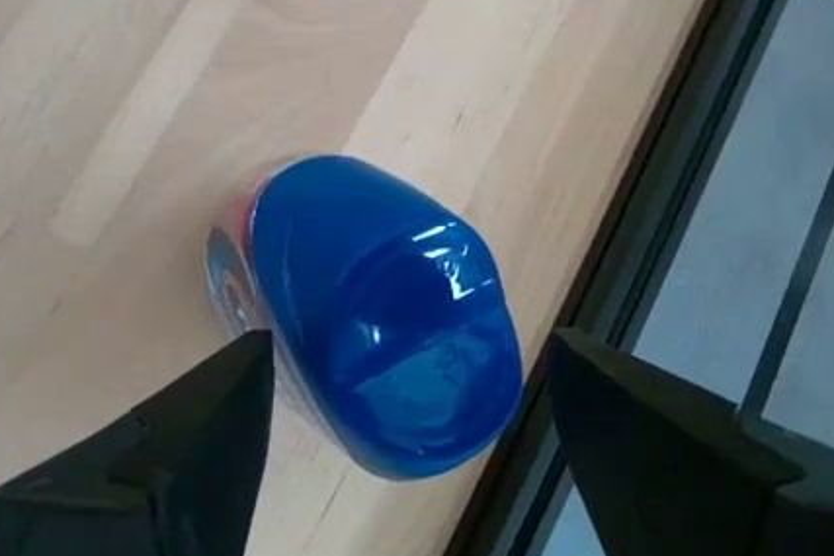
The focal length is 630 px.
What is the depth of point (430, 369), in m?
0.110
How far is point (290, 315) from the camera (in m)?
0.119
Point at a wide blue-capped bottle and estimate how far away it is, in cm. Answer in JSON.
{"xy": [379, 313], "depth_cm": 11.1}
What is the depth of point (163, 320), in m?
0.175
